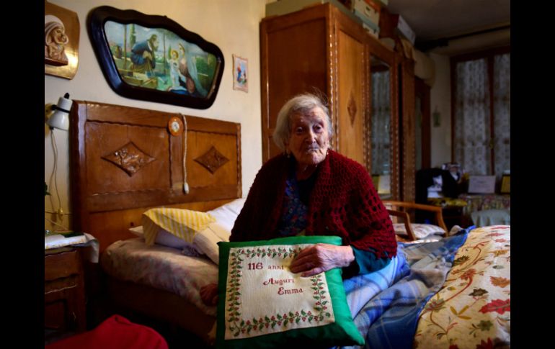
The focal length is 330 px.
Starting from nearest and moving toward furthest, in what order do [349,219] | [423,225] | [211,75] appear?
[349,219]
[211,75]
[423,225]

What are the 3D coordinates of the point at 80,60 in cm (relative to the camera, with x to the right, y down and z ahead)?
(-107, -62, 181)

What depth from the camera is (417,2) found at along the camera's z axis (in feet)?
12.3

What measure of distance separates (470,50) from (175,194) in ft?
15.7

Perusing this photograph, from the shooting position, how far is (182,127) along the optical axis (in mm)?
2277

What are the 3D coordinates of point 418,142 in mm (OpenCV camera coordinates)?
(2029, -457, 4812)

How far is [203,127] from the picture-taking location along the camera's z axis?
242 centimetres

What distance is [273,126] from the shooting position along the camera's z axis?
294cm

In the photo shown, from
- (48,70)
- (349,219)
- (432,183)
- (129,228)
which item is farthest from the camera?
(432,183)

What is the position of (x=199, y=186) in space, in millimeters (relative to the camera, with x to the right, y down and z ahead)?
(-561, 83, 2398)

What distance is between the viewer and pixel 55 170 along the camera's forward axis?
5.66 feet

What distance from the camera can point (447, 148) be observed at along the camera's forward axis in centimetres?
531

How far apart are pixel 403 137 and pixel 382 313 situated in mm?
3401

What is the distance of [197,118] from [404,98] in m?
2.81

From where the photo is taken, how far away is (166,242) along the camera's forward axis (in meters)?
1.74

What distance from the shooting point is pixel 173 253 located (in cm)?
163

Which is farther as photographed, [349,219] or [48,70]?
[48,70]

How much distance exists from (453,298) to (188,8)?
2.38 metres

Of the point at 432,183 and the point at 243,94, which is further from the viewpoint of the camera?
the point at 432,183

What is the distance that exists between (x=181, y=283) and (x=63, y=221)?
0.82 metres

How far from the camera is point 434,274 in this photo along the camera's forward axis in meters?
1.27

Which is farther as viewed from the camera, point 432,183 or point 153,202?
point 432,183

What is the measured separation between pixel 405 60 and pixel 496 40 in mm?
1457
